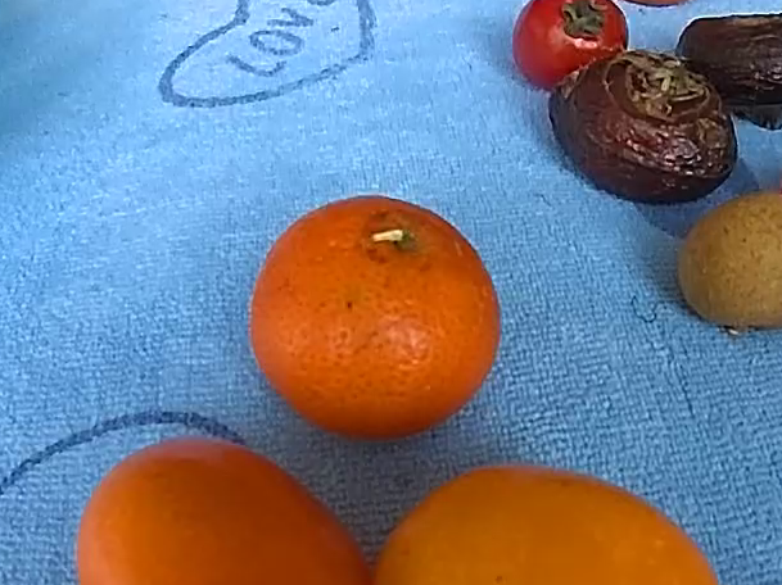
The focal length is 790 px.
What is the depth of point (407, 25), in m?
0.205
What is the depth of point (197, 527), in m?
0.088
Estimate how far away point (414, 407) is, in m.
0.117
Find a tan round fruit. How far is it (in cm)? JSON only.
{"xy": [755, 259], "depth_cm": 12.8}
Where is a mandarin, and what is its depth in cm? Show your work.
Position in the image: (373, 314)
Opposite edges: (249, 318), (500, 318)
Apparent size = 500 - 249 = 251 px
Actual size ≈ 3.8 cm
Depth = focal length × actual size / apparent size = 790 × 3.8 / 251 = 12.0 cm
